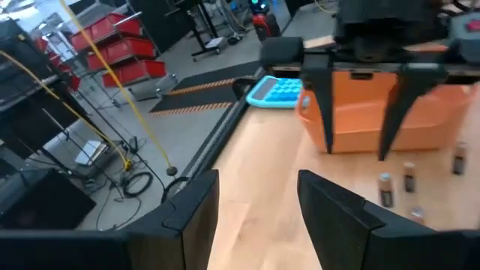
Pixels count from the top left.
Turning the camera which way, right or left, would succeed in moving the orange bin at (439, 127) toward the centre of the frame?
right
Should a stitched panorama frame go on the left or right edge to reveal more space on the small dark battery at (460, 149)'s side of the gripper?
right
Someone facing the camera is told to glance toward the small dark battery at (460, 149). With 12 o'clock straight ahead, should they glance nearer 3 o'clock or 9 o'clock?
9 o'clock
